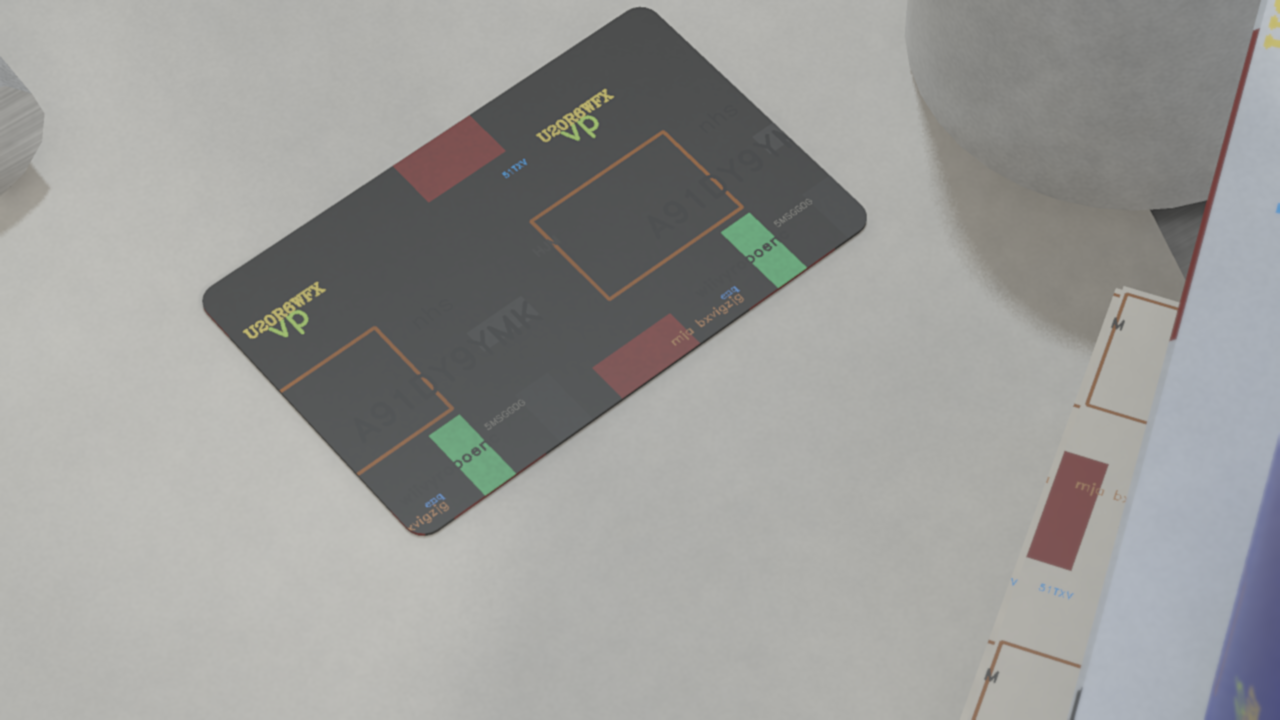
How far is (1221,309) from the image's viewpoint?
426 mm

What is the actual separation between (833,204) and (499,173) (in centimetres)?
5.0

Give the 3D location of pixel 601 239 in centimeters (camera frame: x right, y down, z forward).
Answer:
(-0.6, -1.8, 54.3)

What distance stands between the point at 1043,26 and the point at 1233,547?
0.420 feet

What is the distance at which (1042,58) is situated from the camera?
0.522m

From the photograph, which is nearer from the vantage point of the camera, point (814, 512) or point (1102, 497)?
point (1102, 497)

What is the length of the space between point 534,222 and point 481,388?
30 millimetres

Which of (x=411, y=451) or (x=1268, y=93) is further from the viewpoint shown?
(x=411, y=451)

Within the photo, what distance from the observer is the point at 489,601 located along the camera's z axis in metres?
0.511

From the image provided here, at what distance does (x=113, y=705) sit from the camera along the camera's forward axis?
0.503 meters

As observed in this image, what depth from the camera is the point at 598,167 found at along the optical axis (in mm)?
550

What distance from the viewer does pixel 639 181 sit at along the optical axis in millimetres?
549

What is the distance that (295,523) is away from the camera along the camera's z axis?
1.700 feet

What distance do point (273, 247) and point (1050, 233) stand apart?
115 millimetres

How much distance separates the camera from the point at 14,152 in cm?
54.3

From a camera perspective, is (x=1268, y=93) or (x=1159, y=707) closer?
(x=1159, y=707)

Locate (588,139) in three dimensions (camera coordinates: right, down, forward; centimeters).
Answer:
(-0.8, -3.3, 55.3)
